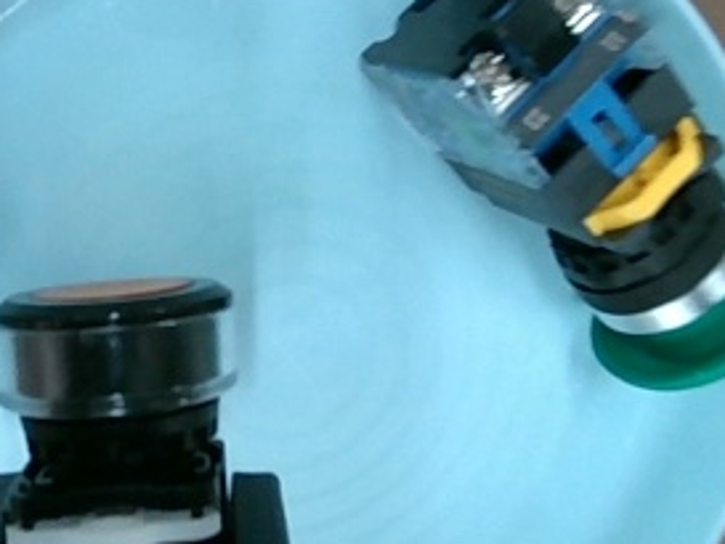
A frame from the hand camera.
> Estimate the camera's range to the point at <391, 468>.
8.3in
> Would you say the point at <179, 412> or the point at <479, 415> is farther from the camera?
The point at <479, 415>
> Give the depth of the point at <582, 375> relative to the camera.
8.6in
> The point at <479, 415> from the point at <391, 468>, distance?
0.8in
> Judge whether the point at <705, 417> lies more than 10in away from the camera. Yes or no?
No
